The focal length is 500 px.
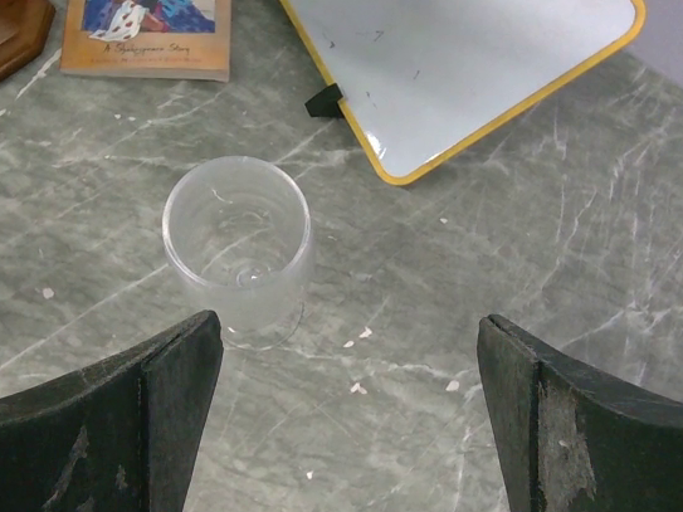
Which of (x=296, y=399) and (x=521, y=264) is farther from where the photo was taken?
(x=521, y=264)

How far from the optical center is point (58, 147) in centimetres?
38.5

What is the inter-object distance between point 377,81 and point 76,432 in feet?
1.174

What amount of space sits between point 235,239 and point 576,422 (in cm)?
32.0

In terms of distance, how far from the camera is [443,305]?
0.388 meters

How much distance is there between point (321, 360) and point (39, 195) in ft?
0.787

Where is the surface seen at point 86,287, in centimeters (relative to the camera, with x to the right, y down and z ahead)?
(-18.1, 2.2, 35.9)

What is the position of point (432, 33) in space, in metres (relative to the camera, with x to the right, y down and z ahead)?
(0.068, -0.167, 0.369)

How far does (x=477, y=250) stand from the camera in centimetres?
40.5

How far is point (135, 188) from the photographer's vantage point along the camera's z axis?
38.3 centimetres

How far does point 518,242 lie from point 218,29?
0.308 metres

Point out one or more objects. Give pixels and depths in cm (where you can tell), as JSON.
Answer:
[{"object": "booklet", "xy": [146, 22], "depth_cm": 41.5}, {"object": "clear wine glass", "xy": [237, 243]}]

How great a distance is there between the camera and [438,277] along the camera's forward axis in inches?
15.51

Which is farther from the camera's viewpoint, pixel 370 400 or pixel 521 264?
pixel 521 264

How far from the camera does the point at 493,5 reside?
1.149 ft

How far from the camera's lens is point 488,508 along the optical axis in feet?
1.147

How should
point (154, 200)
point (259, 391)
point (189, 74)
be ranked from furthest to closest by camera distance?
point (189, 74), point (154, 200), point (259, 391)

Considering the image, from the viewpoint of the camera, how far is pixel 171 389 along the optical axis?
11.1 cm
